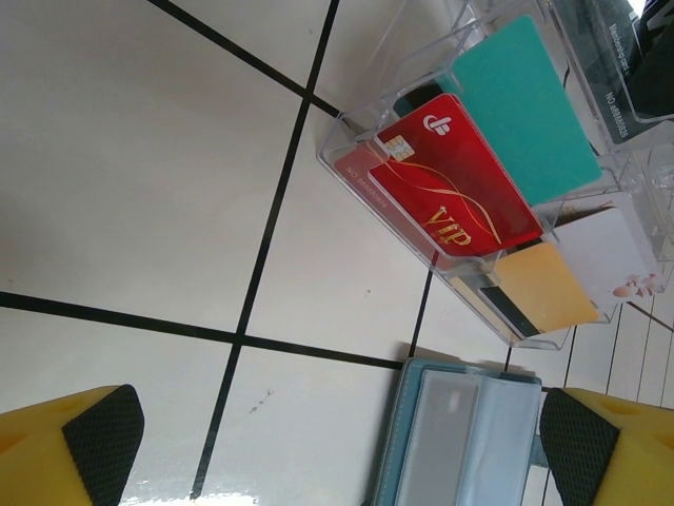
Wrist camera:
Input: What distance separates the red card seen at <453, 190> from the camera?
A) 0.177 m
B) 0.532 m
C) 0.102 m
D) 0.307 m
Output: A
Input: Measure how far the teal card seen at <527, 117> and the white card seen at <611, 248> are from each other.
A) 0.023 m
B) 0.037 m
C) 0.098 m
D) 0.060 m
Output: C
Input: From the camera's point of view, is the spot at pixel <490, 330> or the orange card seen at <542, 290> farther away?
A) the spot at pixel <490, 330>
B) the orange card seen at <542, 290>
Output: A
